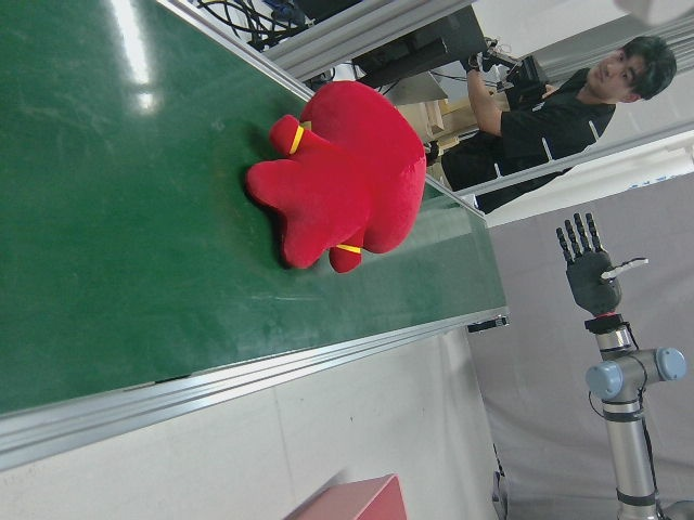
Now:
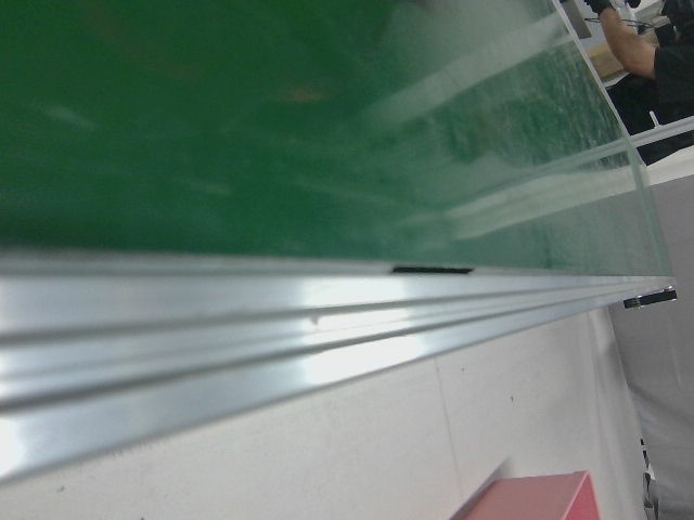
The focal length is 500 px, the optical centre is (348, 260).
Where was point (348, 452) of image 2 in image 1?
[188, 473]
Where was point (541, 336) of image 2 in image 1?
[387, 363]
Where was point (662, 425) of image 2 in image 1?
[509, 430]
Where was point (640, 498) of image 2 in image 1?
[488, 494]
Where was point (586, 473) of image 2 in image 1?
[393, 476]
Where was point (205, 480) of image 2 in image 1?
[64, 501]
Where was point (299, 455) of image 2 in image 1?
[144, 478]
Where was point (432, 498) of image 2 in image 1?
[265, 505]
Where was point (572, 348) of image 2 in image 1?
[420, 370]
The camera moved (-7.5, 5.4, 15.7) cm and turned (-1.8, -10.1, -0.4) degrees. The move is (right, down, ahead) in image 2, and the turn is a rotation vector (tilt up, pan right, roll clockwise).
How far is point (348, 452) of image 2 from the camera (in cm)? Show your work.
Same point in image 1: (188, 473)
Lens distortion: small
With the camera's turn undone = (188, 473) rotated by (1.8, 10.1, 0.4) degrees = (281, 446)
Disparity in x = 281 − 348 = -67 px
Pixels from centre = 281 − 348 = -67 px
Depth = (focal length × move right − pixels from centre × move ahead) / disparity = (500 × (-7.5) − (-67) × 15.7) / (-67) = (-3750 − (-1051.9)) / (-67) = -2698.1 / (-67) = 40.3 cm
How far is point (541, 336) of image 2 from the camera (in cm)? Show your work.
Same point in image 1: (387, 363)
Lens distortion: small
With the camera's turn undone = (387, 363) rotated by (1.8, 10.1, 0.4) degrees = (477, 350)
Disparity in x = 477 − 541 = -64 px
Pixels from centre = 477 − 348 = 129 px
Depth = (focal length × move right − pixels from centre × move ahead) / disparity = (500 × (-7.5) − 129 × 15.7) / (-64) = (-3750 − 2025.3) / (-64) = -5775.3 / (-64) = 90.2 cm
